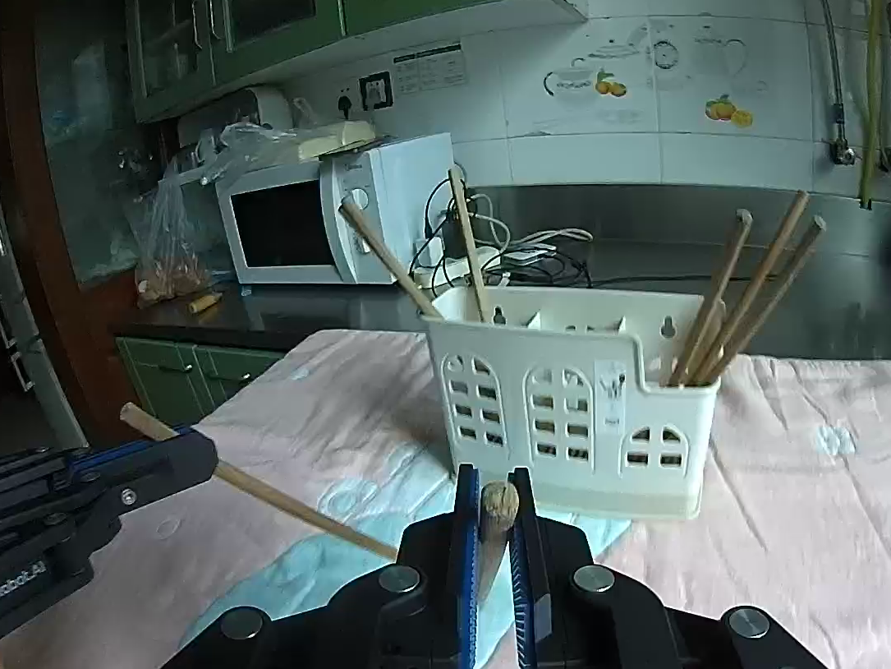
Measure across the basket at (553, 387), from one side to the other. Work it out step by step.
True size ≈ 15.5 cm
Edges: (565, 508), (574, 289)
Apparent size = √((574 − 565)² + (508 − 289)²) = 219 px
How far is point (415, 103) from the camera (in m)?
1.067
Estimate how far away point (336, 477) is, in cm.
41.3
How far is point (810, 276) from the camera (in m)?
0.756
